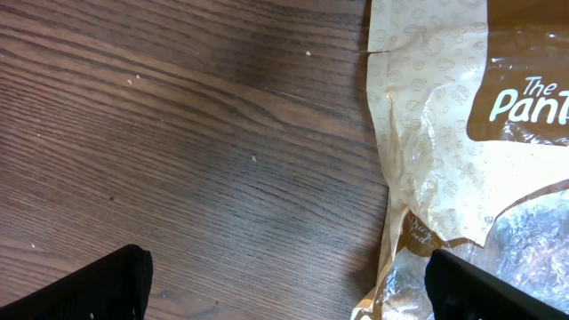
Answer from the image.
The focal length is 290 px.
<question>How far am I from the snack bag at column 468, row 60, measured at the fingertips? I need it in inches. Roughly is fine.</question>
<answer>4</answer>
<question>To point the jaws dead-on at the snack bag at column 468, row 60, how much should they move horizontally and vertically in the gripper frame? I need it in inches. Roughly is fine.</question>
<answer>3 right and 2 up</answer>
